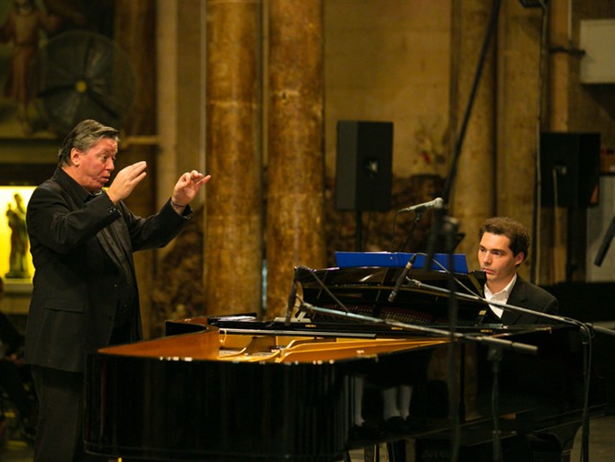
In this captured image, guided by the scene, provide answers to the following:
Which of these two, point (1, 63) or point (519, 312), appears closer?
point (519, 312)

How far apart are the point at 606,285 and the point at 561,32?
15.4 feet

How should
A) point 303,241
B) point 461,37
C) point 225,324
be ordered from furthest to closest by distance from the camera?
point 461,37 > point 303,241 > point 225,324

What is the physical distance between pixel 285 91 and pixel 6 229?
5.75 metres

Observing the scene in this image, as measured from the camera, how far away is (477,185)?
21.0m

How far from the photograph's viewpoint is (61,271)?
9.12m

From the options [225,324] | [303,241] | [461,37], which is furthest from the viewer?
[461,37]

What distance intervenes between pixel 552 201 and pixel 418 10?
3041mm

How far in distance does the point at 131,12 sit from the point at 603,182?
4445 mm

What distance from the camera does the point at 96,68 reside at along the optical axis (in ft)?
67.2

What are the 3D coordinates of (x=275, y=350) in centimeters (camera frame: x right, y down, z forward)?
(-12, 47, 953)

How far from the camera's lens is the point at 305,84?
57.5 feet

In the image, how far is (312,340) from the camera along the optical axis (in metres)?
9.62

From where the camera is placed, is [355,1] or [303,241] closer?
[303,241]

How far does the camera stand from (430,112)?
2159 cm

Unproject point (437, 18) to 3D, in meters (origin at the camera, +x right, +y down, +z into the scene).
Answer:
(1.15, -1.89, 21.55)

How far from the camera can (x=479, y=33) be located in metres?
20.8

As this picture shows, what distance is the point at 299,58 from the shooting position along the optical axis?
17.5m

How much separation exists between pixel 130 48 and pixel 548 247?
4115 mm

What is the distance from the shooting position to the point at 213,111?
60.0 feet

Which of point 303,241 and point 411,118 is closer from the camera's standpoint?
point 303,241

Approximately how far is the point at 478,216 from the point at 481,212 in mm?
70

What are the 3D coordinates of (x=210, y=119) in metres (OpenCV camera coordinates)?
(-0.73, -0.84, 18.33)
